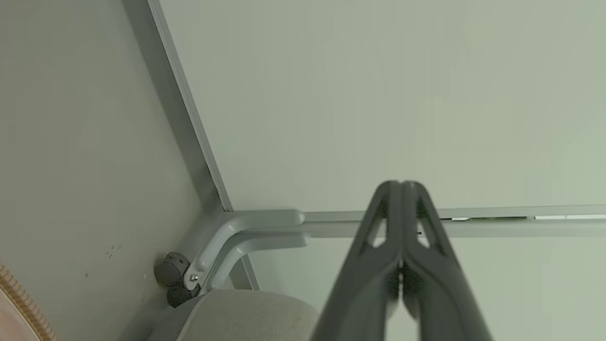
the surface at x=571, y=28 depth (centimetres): 59
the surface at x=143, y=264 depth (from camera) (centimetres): 82
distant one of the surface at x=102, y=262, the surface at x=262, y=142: surface at x=262, y=142
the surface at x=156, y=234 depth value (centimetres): 85
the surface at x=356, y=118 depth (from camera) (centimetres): 78
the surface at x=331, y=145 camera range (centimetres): 83
